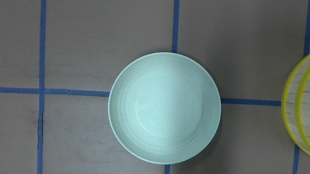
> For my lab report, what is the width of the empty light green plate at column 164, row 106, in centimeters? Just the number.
20.0
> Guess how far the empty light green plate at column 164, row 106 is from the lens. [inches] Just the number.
18.9
